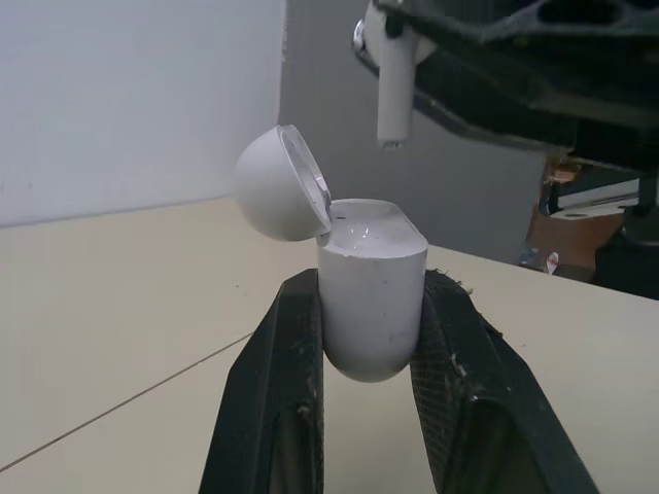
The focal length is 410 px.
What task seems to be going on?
A robot seems to be putting a white earbud into its open case or taking it out.

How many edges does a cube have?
A cube has 12 edges.

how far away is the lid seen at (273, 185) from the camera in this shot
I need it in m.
0.069

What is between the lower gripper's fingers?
A small white case with its lid open.

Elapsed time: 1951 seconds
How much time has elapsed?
1951 seconds.

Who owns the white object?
Can't tell from the photo.

